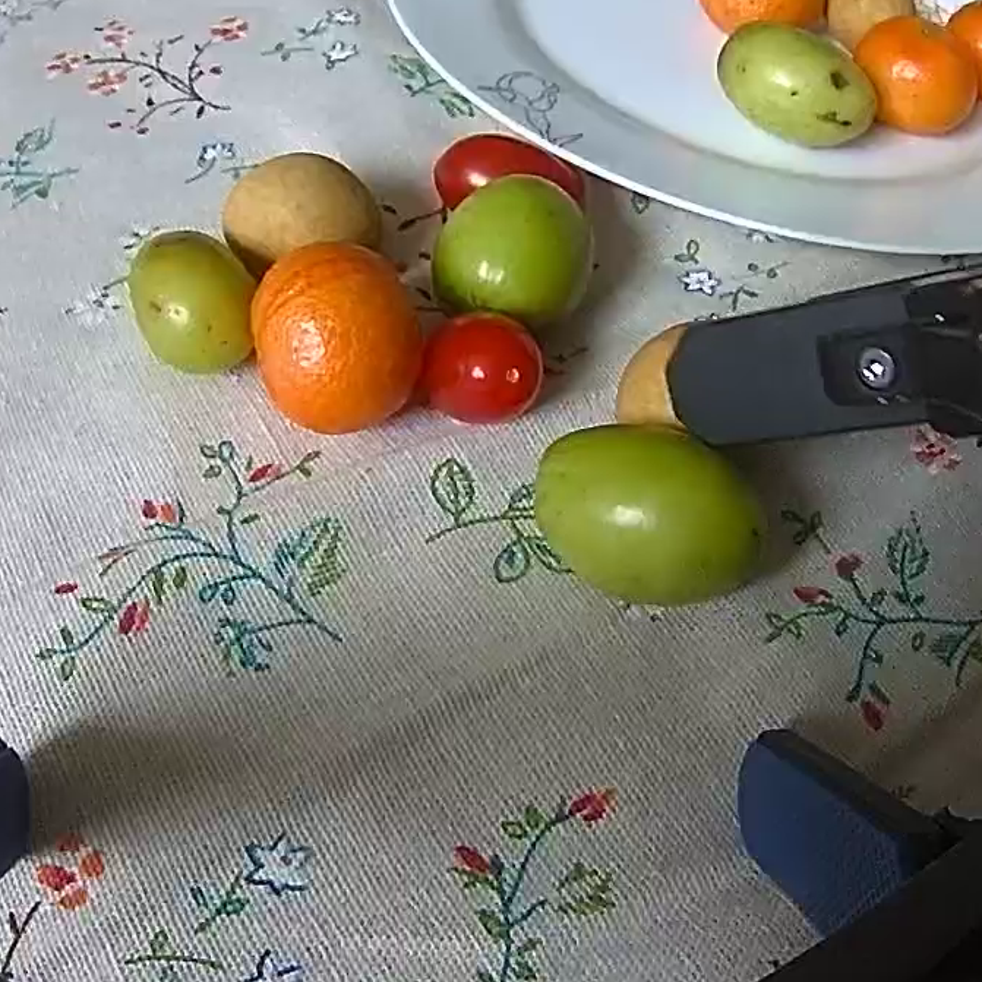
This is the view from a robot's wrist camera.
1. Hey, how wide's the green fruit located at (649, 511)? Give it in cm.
3.4 centimeters.
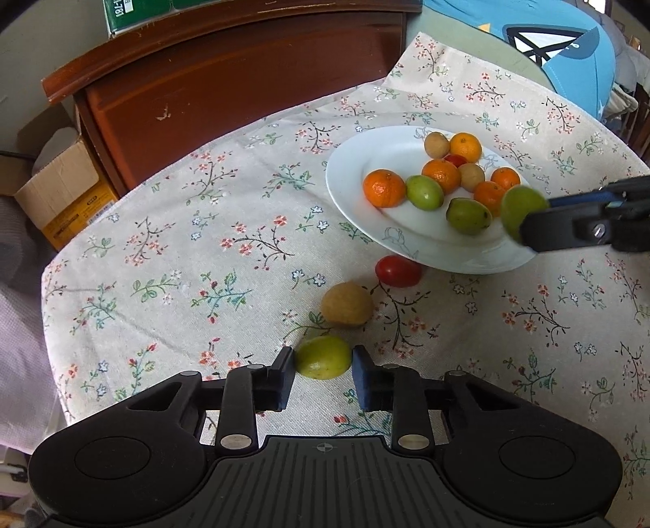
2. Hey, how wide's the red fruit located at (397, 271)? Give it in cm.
2.0 centimeters.
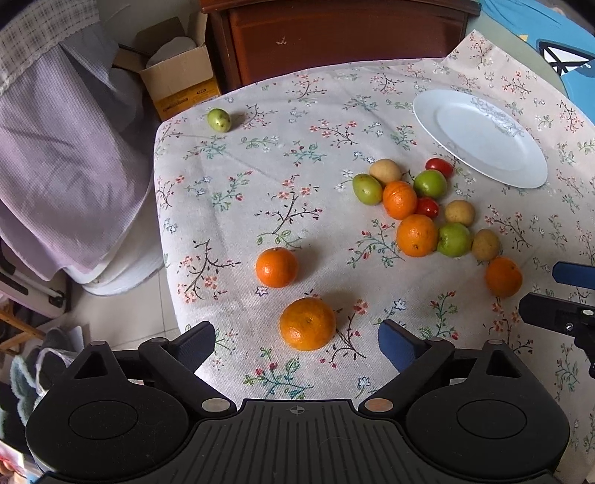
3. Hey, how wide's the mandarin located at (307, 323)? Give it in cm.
3.5 centimeters.
